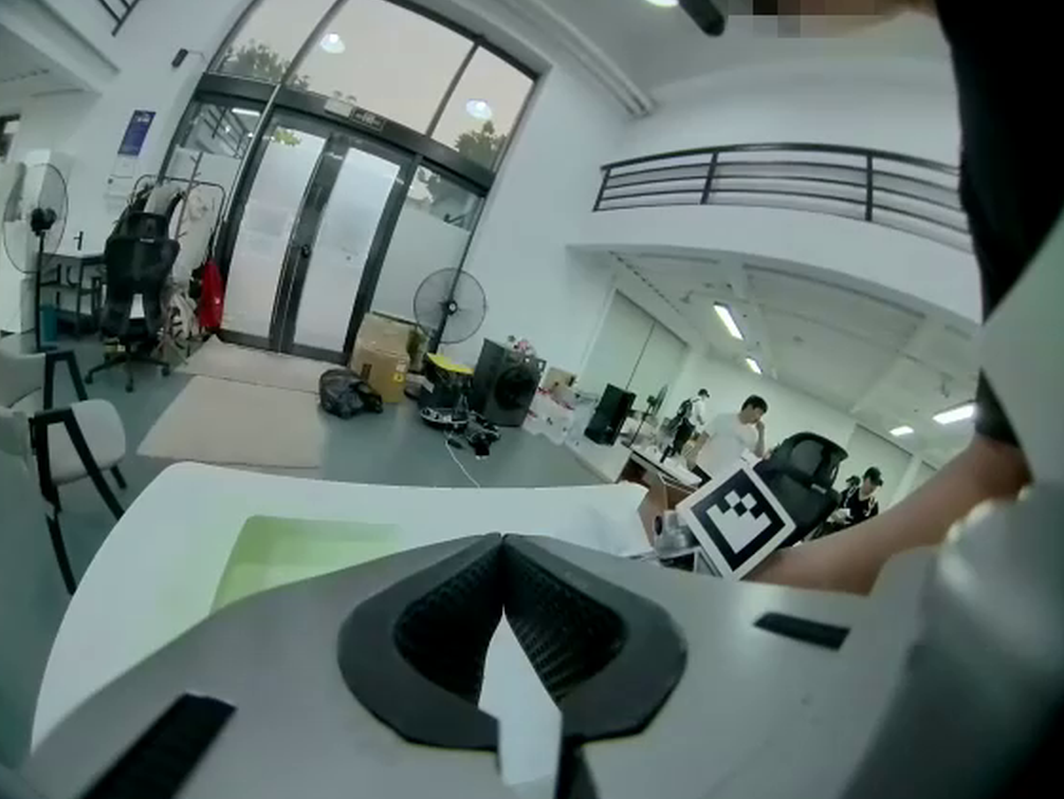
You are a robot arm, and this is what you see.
The real-world width of the fan at [448, 298] is close to 0.77m.
The distance from the camera to the fan at [448, 298] is 2.91m.
